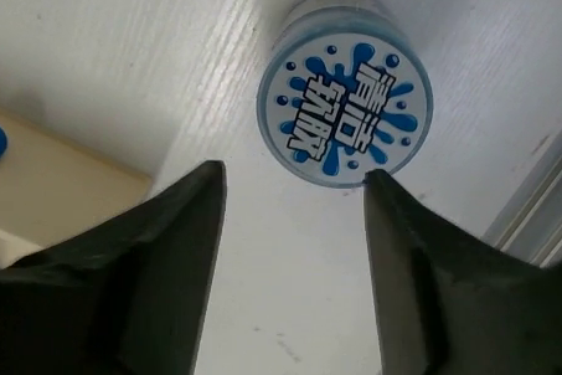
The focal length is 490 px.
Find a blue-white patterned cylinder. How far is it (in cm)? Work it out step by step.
Pixel: (345, 94)
Edges: (265, 140), (409, 47)
Size in pixels = sqrt((409 - 265)^2 + (140 - 47)^2) = 171 px
Real size ≈ 6.1 cm
Depth = focal length * real size / size in pixels = 490 * 6.1 / 171 = 17.5 cm
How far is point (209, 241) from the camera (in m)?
0.126
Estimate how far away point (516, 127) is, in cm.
25.1
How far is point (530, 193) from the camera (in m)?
0.267
